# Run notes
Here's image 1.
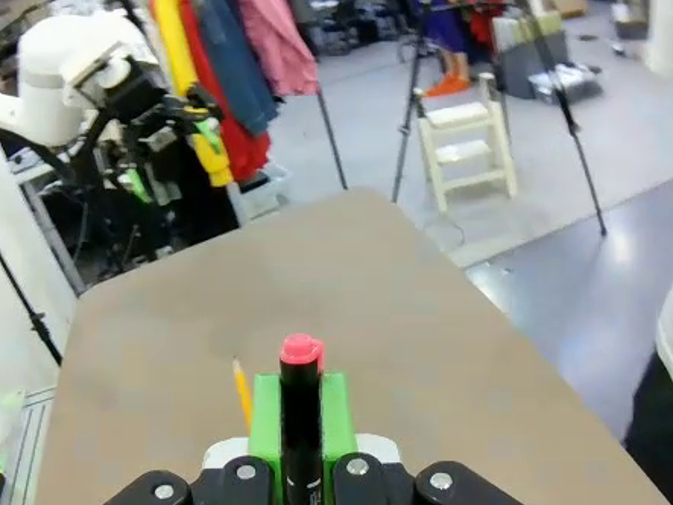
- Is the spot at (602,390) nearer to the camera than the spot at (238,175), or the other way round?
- the spot at (602,390)
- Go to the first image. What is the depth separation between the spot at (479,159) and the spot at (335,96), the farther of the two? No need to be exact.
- 2.2 metres
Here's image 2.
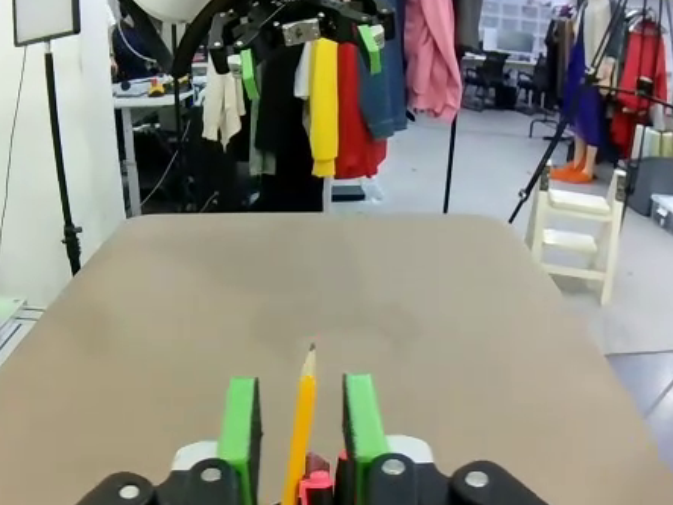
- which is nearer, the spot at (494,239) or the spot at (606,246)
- the spot at (494,239)
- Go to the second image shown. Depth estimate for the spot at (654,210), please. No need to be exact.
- 3.6 metres
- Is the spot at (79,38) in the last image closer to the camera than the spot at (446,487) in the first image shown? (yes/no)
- no
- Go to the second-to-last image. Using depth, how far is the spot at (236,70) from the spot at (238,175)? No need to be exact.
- 0.4 metres
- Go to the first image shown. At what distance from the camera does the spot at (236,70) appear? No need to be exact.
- 1.8 metres
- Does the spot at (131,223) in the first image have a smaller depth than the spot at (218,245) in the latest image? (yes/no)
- no
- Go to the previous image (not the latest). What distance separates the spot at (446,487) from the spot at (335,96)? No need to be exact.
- 5.4 metres
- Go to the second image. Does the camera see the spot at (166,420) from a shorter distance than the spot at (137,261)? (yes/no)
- yes
